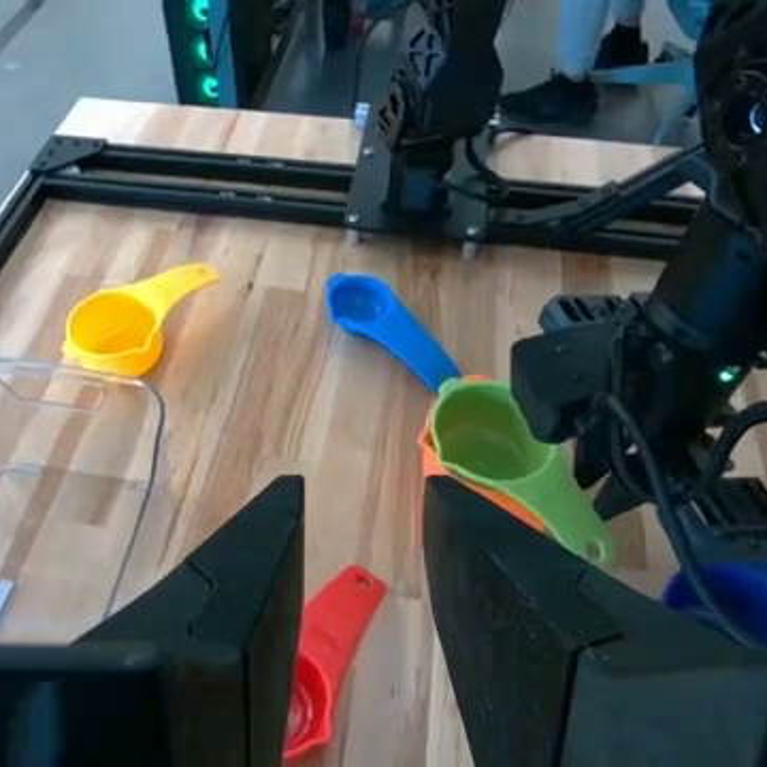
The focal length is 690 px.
Prompt: Is the light green plastic measuring cup located at column 491, row 454 to the gripper's left or to its right? Answer in a sentence.
Response: For the light green plastic measuring cup located at column 491, row 454, it's right.

Prompt: need to line the fingers up with the blue cup located at column 753, row 586, which way, left or right? Tell me briefly.
Response: Right, no doubt.

Prompt: Is moving up or moving down in the wrist cam view what aims the gripper at the blue cup located at column 753, row 586? Answer in a sentence.
Response: The answer is down.

